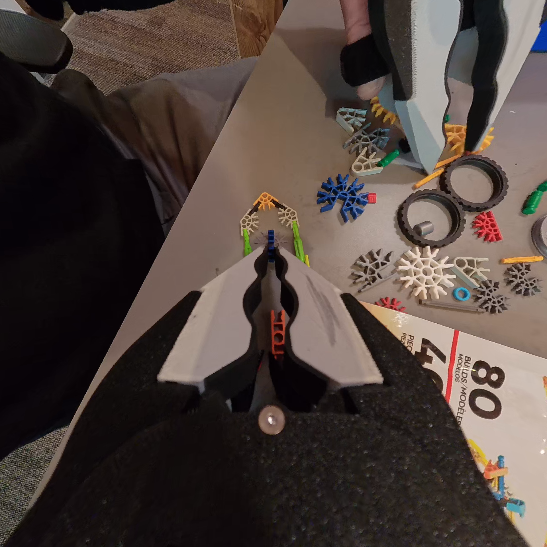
Query: Tell me how far into the scene the printed box near (x=473, y=399) sits, measured from the camera. (in metres)
Result: Somewhere near 0.14 meters.
Query: Camera-to-white snowflake connector near (x=424, y=272) range (metres)?
Result: Close to 0.16 meters.
Query: I'd like the distance from the camera to the blue connector near (x=343, y=195). (in metres)
Result: 0.17 meters.
